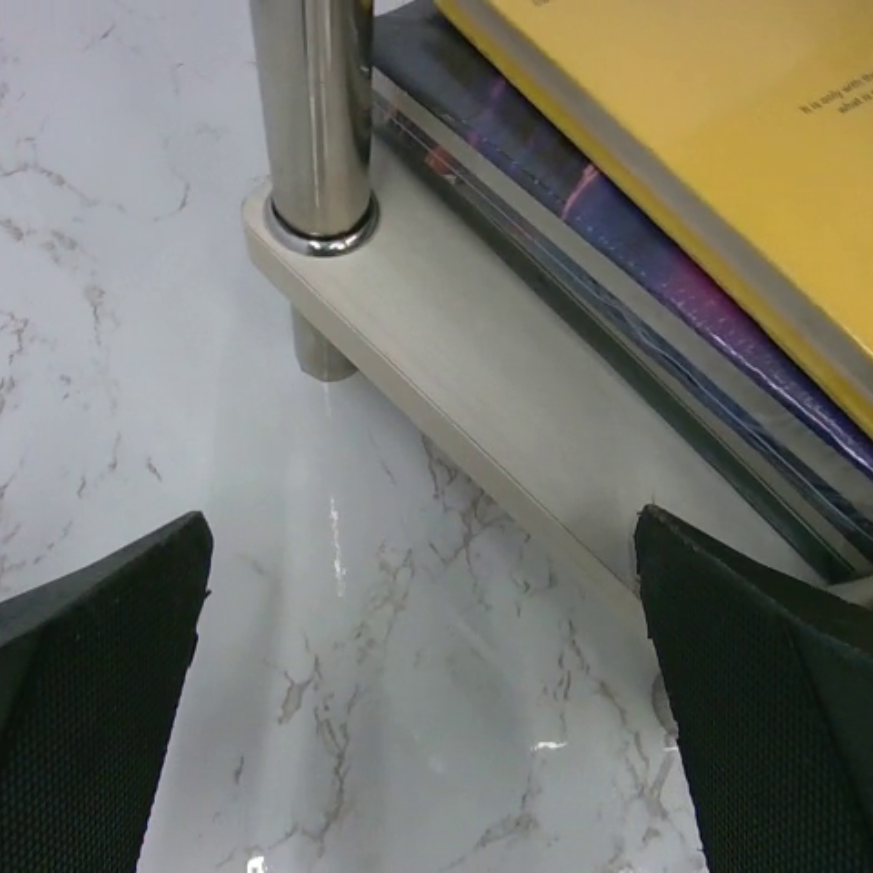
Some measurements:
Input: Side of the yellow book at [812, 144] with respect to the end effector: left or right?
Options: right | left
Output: right
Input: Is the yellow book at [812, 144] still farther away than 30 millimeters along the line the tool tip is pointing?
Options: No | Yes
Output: Yes
